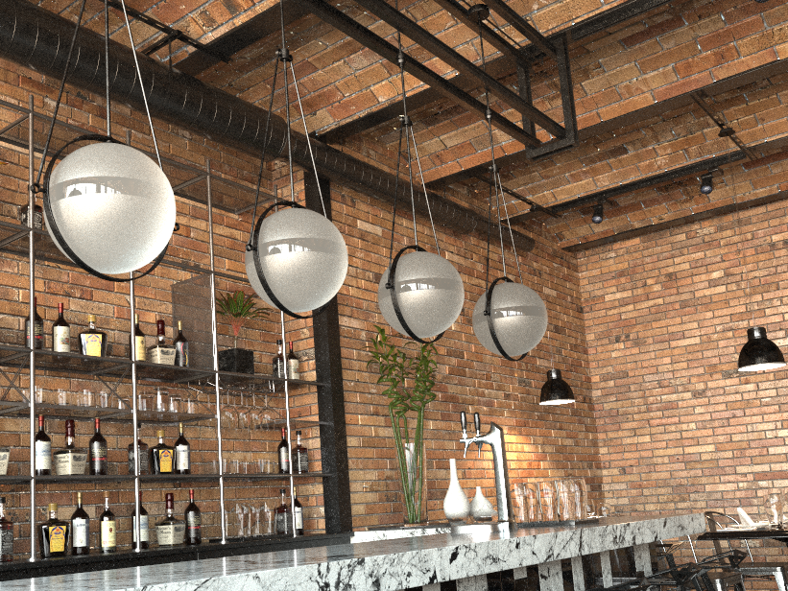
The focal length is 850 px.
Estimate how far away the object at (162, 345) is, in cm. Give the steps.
Opposite edges: (162, 318), (159, 365)
True size ≈ 25.7 cm
Size in pixels = √((162 - 159)² + (365 - 318)²) = 47 px
Distance from the camera = focal length · true size / size in pixels = 850 · 25.7 / 47 = 464.8 cm
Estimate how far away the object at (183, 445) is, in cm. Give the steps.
Opposite edges: (181, 422), (181, 474)
True size ≈ 28.1 cm
Size in pixels = 474 - 422 = 52 px
Distance from the camera = focal length · true size / size in pixels = 850 · 28.1 / 52 = 459.3 cm
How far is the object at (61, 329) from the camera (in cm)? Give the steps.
Opposite edges: (61, 302), (61, 354)
True size ≈ 25.7 cm
Size in pixels = 354 - 302 = 52 px
Distance from the camera = focal length · true size / size in pixels = 850 · 25.7 / 52 = 420.1 cm
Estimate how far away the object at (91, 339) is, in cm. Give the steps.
Opposite edges: (92, 314), (92, 357)
True size ≈ 21.9 cm
Size in pixels = 357 - 314 = 43 px
Distance from the camera = focal length · true size / size in pixels = 850 · 21.9 / 43 = 432.9 cm
